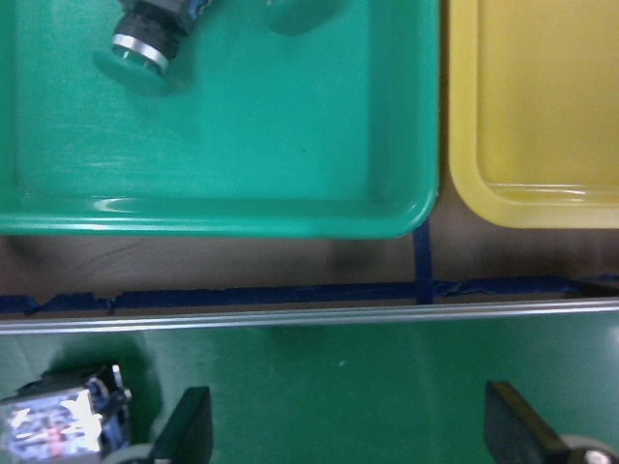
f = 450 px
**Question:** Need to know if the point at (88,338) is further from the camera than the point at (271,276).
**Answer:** no

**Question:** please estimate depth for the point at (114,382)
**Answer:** around 189 millimetres

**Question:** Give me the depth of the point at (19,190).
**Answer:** around 246 millimetres

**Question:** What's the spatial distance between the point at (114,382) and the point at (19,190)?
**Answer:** around 128 millimetres

